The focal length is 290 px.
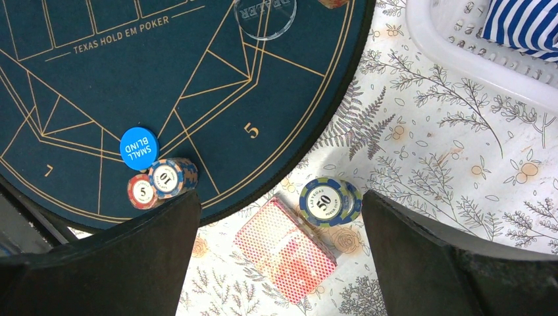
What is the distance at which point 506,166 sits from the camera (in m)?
0.256

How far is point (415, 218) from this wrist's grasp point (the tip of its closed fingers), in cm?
6.9

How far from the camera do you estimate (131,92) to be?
0.330 meters

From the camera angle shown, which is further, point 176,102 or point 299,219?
point 176,102

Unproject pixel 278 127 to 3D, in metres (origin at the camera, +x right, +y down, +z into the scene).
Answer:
(-0.004, -0.035, 0.296)

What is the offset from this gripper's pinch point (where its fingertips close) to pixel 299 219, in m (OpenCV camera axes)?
(0.019, 0.041, 0.143)

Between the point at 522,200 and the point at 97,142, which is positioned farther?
the point at 97,142

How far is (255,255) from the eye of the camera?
29.5cm

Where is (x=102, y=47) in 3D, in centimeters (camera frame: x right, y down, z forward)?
(-21.2, -13.4, 33.4)

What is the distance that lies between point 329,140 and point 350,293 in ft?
0.533

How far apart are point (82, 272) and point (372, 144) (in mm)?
259

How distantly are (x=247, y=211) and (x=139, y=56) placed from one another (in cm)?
21.7

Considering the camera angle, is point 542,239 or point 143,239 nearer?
point 143,239

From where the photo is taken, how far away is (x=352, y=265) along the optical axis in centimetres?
29.5

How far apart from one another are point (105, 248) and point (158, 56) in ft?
0.974

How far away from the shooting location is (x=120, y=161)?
341mm

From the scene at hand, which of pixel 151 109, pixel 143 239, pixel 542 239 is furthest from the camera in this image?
pixel 151 109

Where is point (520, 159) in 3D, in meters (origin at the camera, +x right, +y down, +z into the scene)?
(0.215, -0.001, 0.253)

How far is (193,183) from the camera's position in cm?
31.2

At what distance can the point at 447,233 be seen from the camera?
0.285 ft

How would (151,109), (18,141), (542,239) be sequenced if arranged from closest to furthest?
(542,239) < (151,109) < (18,141)

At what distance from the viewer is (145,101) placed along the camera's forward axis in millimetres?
327

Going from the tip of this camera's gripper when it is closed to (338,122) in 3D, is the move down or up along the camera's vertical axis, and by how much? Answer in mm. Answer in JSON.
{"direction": "up", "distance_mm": 57}

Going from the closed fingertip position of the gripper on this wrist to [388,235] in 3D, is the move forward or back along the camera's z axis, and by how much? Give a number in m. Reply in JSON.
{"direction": "back", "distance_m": 0.037}

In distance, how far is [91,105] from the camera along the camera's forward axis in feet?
1.129

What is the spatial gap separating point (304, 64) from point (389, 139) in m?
0.111

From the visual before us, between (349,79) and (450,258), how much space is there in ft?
0.763
